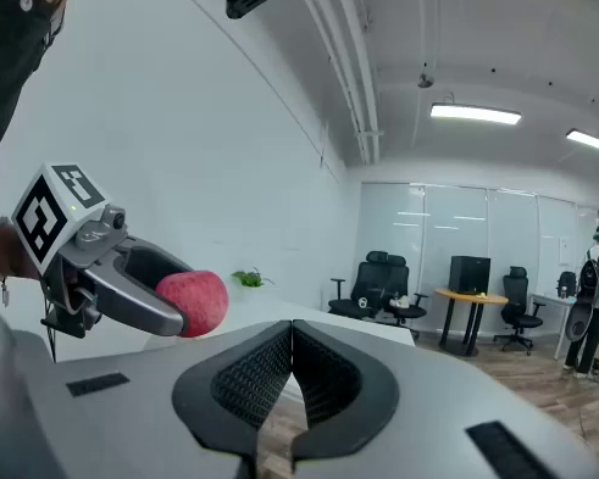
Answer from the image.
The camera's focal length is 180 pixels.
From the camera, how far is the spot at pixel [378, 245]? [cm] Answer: 289.0cm.
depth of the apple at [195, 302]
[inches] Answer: 6.3in.
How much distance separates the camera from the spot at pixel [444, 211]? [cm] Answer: 248.5cm.
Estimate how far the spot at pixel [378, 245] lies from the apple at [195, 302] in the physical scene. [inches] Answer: 120.8in.
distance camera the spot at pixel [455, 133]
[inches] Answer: 92.7in.
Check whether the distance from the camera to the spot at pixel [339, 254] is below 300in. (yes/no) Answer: Yes.
